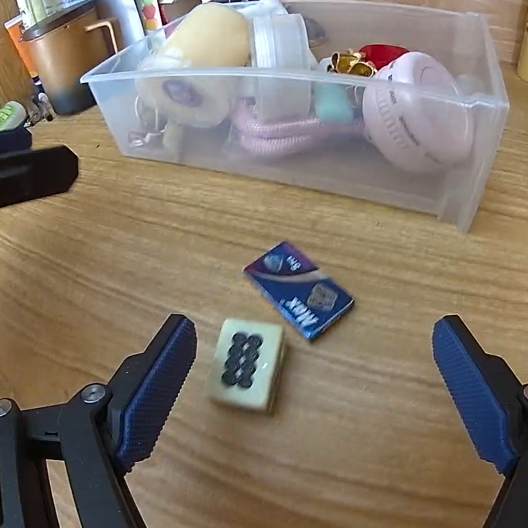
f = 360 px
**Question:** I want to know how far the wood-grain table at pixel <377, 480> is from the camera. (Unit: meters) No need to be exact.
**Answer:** Approx. 0.10 meters

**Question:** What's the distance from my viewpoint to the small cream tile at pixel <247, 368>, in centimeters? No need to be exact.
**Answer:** Approx. 12 centimeters

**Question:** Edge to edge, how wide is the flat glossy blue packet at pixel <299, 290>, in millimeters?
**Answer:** Approx. 27 millimeters

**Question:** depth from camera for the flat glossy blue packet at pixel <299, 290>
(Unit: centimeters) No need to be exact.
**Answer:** Approx. 15 centimeters

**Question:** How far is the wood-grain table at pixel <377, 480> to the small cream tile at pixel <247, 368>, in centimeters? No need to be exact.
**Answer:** Approx. 6 centimeters

